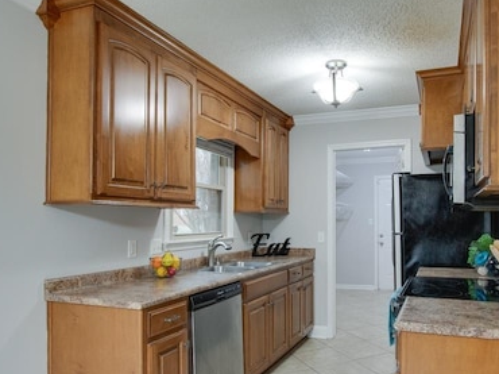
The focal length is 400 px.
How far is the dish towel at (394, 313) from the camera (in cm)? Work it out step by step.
Edges: (400, 287), (390, 345)
Actual size ≈ 31.4 cm
Size in pixels = √((400 - 390)² + (345 - 287)²) = 59 px
Depth = focal length · actual size / size in pixels = 400 · 31.4 / 59 = 212.9 cm
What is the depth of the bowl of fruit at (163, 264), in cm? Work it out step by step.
Edges: (150, 264), (180, 264)
Actual size ≈ 20.7 cm
Size in pixels = 180 - 150 = 30 px
Depth = focal length · actual size / size in pixels = 400 · 20.7 / 30 = 276.0 cm
